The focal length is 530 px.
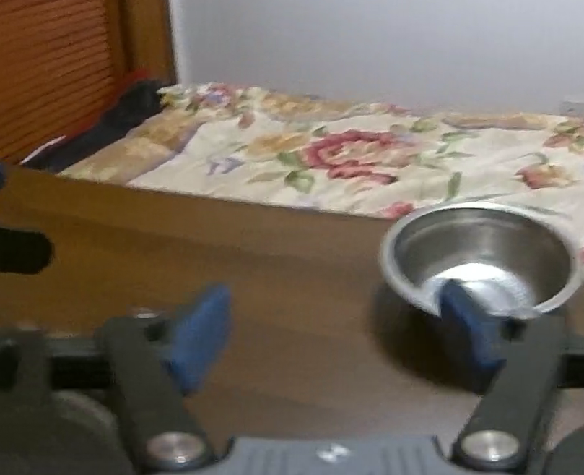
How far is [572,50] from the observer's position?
70.65 inches

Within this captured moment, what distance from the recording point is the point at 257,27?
7.453 ft

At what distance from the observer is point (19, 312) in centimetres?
36.6

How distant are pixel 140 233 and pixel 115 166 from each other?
78.4 cm

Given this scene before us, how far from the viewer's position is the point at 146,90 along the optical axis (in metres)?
1.416

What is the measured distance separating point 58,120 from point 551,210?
1.192 m

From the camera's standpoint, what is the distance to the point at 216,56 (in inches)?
95.69

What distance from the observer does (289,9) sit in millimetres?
2168

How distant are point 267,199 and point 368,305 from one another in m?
0.723

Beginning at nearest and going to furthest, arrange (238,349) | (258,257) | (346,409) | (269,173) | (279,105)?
(346,409)
(238,349)
(258,257)
(269,173)
(279,105)

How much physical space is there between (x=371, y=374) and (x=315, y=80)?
7.021 feet

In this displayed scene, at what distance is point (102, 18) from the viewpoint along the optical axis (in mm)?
1344

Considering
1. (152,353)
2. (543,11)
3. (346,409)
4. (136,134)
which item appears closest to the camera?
(152,353)

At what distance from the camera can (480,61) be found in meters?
1.970

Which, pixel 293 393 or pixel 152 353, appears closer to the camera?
pixel 152 353

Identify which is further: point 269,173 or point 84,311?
point 269,173

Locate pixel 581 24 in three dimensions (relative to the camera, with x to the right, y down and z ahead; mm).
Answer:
(1118, -796, 1726)

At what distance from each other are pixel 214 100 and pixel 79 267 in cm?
117.0

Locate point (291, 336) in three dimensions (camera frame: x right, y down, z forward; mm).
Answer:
(-1, 63, 337)

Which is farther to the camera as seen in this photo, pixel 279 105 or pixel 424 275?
pixel 279 105

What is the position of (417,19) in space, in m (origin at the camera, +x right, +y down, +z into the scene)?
(0.501, -0.867, 1.979)

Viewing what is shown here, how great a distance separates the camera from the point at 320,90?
2310mm

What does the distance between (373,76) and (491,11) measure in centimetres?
57.6
